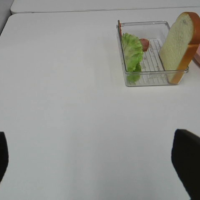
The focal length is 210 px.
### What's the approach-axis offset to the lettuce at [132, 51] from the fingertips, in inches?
13.8 inches

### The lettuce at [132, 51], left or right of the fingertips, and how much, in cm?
right 9.9 centimeters

